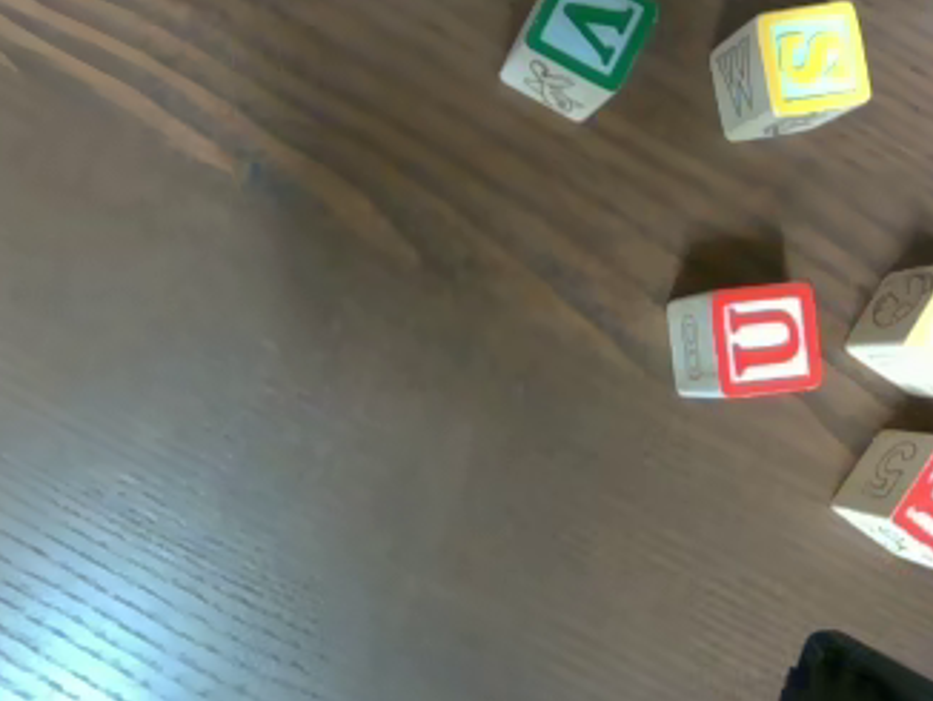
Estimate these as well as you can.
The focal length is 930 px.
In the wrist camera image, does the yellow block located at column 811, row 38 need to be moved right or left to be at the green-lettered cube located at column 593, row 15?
Left.
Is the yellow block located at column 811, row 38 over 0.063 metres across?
No.
